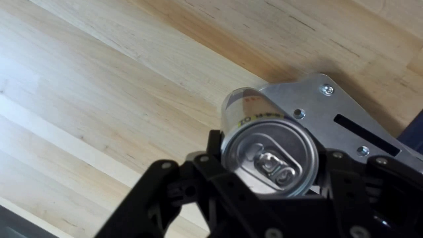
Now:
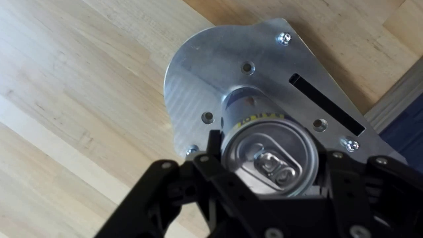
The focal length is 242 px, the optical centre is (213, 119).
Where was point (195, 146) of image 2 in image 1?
hidden
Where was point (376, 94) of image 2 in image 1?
[407, 121]
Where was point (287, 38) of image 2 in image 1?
[330, 90]
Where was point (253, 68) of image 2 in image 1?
[303, 113]
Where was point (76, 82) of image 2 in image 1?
[158, 135]
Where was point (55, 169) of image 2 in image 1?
hidden
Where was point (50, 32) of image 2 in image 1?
[135, 100]
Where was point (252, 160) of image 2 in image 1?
moved
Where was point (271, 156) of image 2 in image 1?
moved
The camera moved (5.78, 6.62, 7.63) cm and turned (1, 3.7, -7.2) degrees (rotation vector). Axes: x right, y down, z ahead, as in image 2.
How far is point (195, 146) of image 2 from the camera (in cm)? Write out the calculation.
Match in image 1: hidden, so can't triangulate
Depth by eye ≈ 27.7 cm
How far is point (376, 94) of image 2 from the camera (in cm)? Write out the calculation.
Match in image 1: (407, 121)
Lens distortion: small
With the camera's turn undone = (407, 121) rotated by (-1, -3.7, 7.2) degrees = (381, 147)
Shift in y = 147 - 94 = 53 px
Pixels from centre = 147 - 119 = 28 px
Depth = (focal length · move down - pixels from centre · move ahead) / shift = (242 · 6.62 - 28 · 7.63) / 53 = (1602.04 - 213.64) / 53 = 1388.4 / 53 = 26.2 cm
